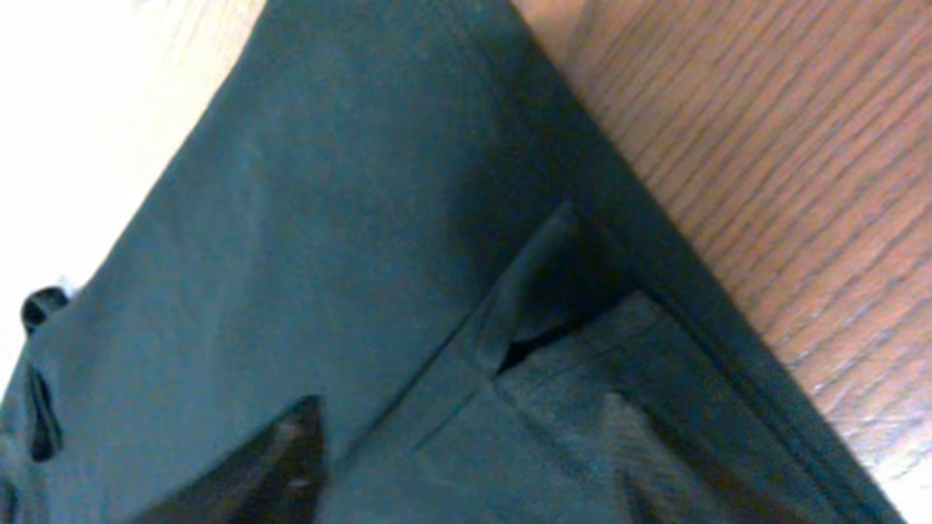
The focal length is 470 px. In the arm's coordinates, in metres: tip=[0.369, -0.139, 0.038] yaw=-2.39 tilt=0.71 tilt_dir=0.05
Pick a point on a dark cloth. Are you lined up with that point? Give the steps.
Dark cloth: pixel (331, 270)
Going straight down, the gripper lands at: (555, 383)
Gap right in the image ≈ -0.094 m
Gap up in the image ≈ 0.031 m
Image right, in the arm's axes = (cos(yaw), sin(yaw)) = (cos(-2.39), sin(-2.39)) = (-0.731, -0.683)
Image up, in the arm's axes = (-sin(yaw), cos(yaw)) = (0.683, -0.731)
Move = gap right × image right + gap up × image up = -0.094 × (-0.731, -0.683) + 0.031 × (0.683, -0.731) = (0.090, 0.042) m
Goal = tip + move = (0.369, -0.139) + (0.090, 0.042) = (0.459, -0.097) m
Distance to move = √(0.090² + 0.042²) = 0.099 m
Lined up (within 0.02 m)? 0.099 ≥ 0.02, so no
